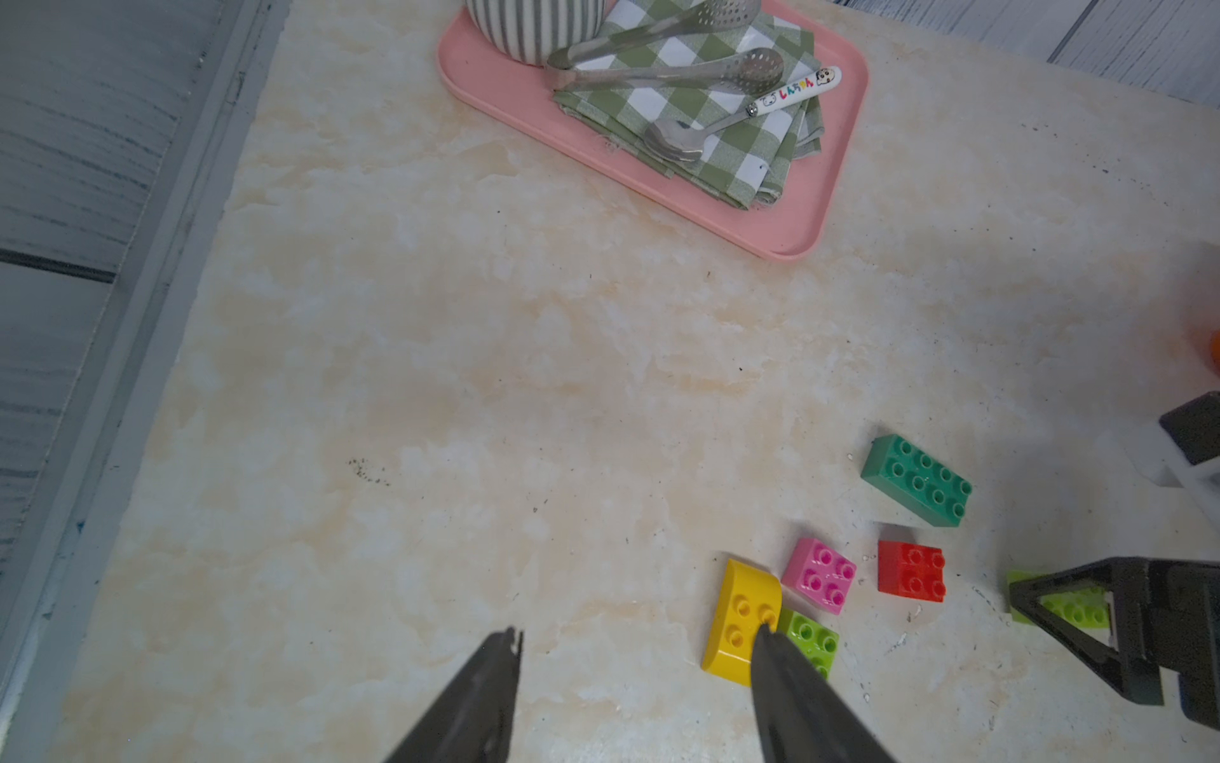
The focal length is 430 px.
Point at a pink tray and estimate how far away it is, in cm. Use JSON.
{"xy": [502, 86], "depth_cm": 30.5}
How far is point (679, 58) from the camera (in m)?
0.314
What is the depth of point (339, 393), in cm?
25.3
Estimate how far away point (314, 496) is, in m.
0.240
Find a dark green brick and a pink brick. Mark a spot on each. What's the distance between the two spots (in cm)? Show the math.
Dark green brick: at (904, 472), depth ≈ 27.5 cm
Pink brick: at (820, 576), depth ≈ 25.6 cm
Difference across the image ≈ 8.4 cm
Depth difference = 27.5 − 25.6 = 1.9 cm
Distance = √(difference across the image² + depth difference²) = √(8.4² + 1.9²) = 8.6 cm
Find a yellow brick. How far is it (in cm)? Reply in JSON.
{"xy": [752, 597], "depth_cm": 25.1}
